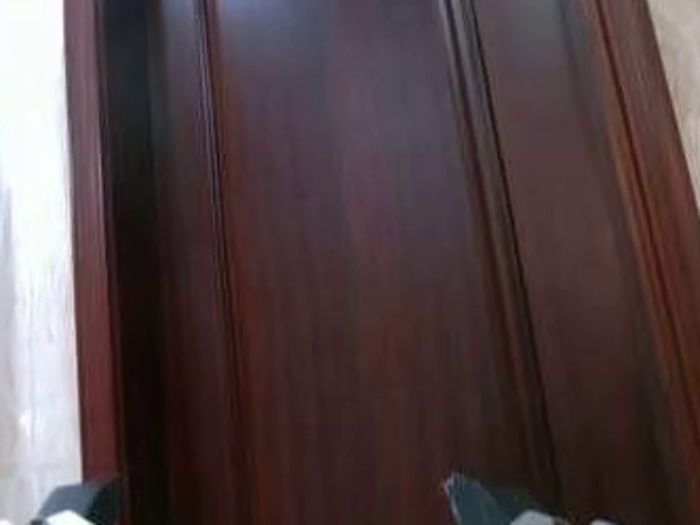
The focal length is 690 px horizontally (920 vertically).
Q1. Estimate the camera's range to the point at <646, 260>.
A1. 0.714 metres

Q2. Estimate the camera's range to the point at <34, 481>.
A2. 1.033 metres

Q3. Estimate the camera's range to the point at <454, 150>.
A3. 0.938 metres

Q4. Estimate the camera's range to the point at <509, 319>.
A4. 0.875 metres

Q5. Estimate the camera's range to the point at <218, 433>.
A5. 1.024 metres

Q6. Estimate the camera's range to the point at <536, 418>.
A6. 0.843 metres

